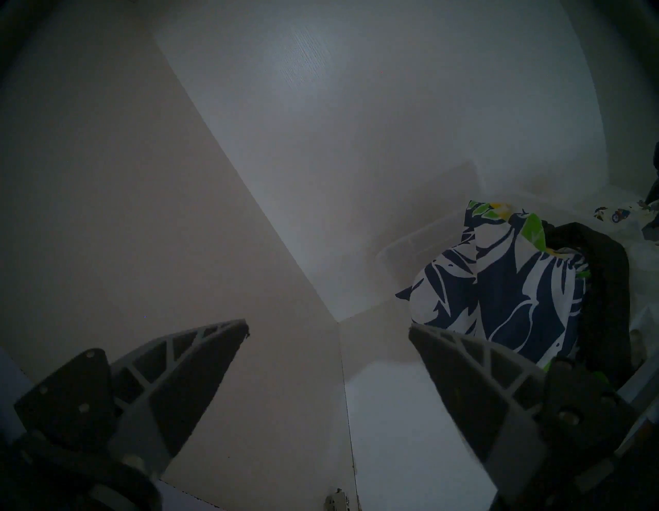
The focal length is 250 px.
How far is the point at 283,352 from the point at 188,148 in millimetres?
351

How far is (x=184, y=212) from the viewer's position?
0.983 ft

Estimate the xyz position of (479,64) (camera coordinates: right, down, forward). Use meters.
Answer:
(0.324, -0.405, 0.451)

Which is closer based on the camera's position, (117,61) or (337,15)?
(117,61)

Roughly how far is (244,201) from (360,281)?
35.5cm

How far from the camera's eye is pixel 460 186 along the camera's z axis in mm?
567

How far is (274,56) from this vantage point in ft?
1.422

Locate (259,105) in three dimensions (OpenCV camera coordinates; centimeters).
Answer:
(-13.6, -29.5, 47.2)

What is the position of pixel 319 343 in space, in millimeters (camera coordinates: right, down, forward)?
(-17, 187, 514)

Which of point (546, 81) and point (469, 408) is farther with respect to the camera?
point (546, 81)

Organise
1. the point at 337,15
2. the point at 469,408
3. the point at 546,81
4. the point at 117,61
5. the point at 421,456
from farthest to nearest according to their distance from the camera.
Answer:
the point at 546,81 → the point at 337,15 → the point at 421,456 → the point at 117,61 → the point at 469,408

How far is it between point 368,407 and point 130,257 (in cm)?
46.5

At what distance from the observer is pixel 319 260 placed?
2.055 ft

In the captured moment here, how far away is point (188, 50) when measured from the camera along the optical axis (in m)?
0.411

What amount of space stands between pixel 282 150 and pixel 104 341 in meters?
0.463

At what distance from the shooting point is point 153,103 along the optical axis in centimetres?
32.4

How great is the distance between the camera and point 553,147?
0.532 m

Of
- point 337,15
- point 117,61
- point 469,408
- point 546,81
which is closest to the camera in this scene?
point 469,408

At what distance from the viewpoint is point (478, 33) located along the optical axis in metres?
0.421

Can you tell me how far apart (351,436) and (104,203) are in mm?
504

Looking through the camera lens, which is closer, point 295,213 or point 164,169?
point 164,169

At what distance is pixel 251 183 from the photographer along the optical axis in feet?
1.758

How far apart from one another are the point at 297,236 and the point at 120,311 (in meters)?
0.447
